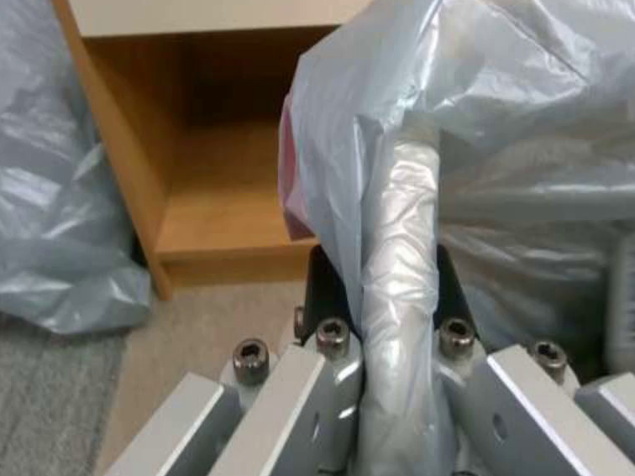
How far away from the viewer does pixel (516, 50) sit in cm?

Roughly 11.0 centimetres

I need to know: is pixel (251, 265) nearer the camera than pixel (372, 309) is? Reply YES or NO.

NO

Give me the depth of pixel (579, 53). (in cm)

Roughly 11.0 centimetres

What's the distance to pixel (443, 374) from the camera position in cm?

Roughly 9.8 centimetres

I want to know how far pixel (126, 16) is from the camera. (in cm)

Roughly 33.6 centimetres

